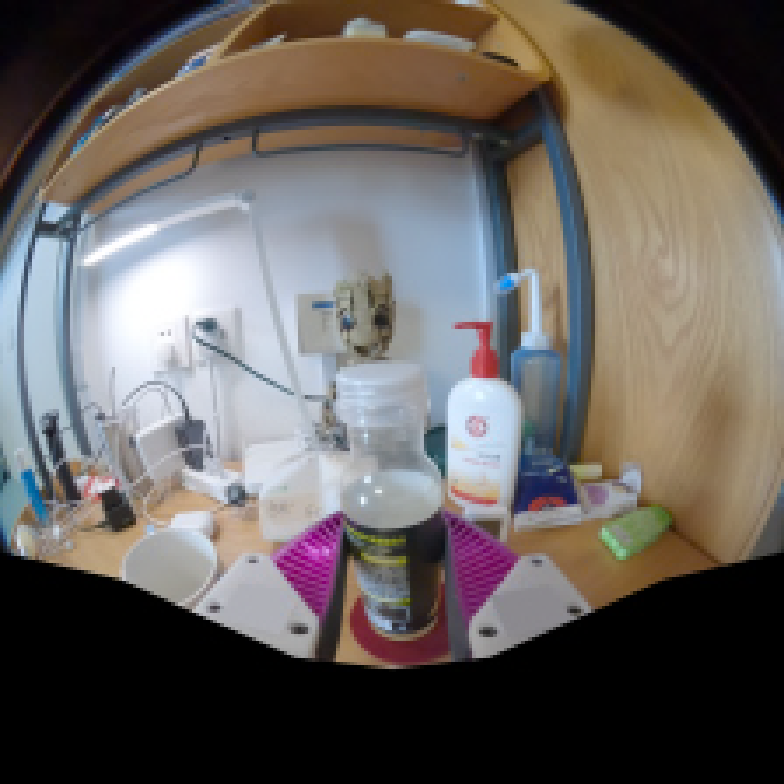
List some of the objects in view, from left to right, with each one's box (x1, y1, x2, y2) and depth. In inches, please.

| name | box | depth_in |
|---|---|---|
| white desk lamp | [84, 189, 318, 448] | 12.4 |
| white power strip | [182, 469, 242, 504] | 13.0 |
| robot figurine | [332, 273, 396, 364] | 12.3 |
| white plastic bottle | [448, 322, 522, 511] | 10.9 |

